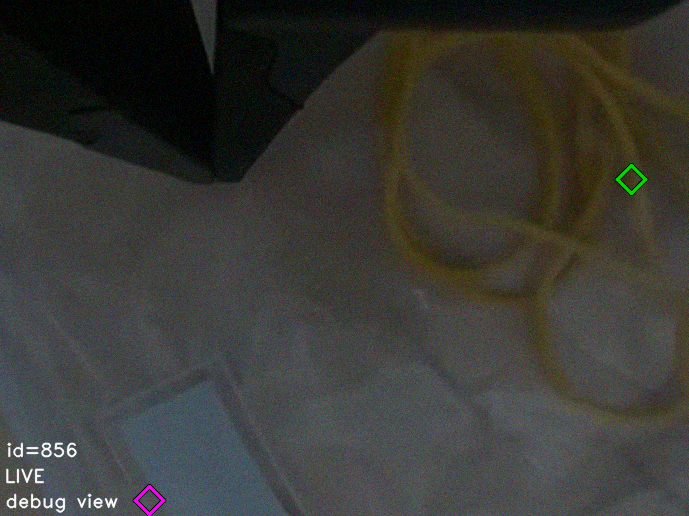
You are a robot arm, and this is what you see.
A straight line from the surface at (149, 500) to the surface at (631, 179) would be 4.1 in long.
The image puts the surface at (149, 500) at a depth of 4.4 in.
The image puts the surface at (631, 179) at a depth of 4.3 in.
